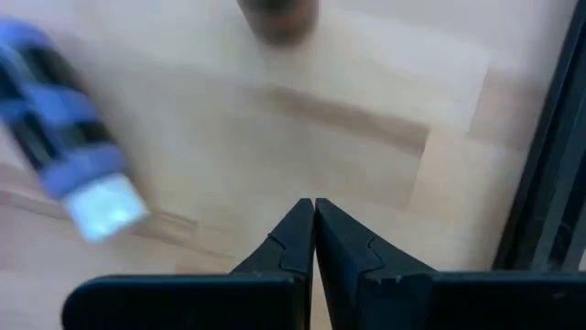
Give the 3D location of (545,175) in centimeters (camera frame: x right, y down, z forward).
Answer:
(11.2, 0.6, 12.9)

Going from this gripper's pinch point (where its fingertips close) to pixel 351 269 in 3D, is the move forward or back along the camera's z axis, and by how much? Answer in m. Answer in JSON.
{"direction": "back", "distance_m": 0.044}

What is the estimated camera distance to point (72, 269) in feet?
0.513

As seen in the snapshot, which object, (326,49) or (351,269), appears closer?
(351,269)

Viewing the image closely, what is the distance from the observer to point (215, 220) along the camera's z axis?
5.89 inches

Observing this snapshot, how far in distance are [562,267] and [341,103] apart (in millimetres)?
117

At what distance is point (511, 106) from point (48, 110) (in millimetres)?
202

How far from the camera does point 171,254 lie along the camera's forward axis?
15.2cm

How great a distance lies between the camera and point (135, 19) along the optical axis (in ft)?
0.479

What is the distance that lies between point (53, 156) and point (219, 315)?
12.3cm

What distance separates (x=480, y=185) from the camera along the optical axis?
140 millimetres

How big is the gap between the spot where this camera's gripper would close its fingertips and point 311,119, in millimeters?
52

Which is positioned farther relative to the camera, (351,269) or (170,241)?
(170,241)

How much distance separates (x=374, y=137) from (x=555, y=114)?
0.079m

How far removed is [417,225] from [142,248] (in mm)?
139

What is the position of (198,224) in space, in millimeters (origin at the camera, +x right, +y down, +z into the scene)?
(-47, 31, 150)

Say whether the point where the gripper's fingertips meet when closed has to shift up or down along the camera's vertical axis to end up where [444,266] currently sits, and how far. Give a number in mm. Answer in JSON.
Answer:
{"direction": "down", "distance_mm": 31}

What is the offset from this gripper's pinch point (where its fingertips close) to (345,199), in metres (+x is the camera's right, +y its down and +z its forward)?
(0.016, -0.001, 0.036)

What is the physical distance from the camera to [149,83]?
0.148 meters

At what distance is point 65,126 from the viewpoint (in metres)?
0.123

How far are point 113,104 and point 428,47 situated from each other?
15.6 centimetres

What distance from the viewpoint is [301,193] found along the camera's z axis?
0.146 m

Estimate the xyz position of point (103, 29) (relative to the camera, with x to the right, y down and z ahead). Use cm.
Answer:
(-9.4, -6.6, 14.7)

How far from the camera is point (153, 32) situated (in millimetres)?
146

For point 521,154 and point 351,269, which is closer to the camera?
point 351,269
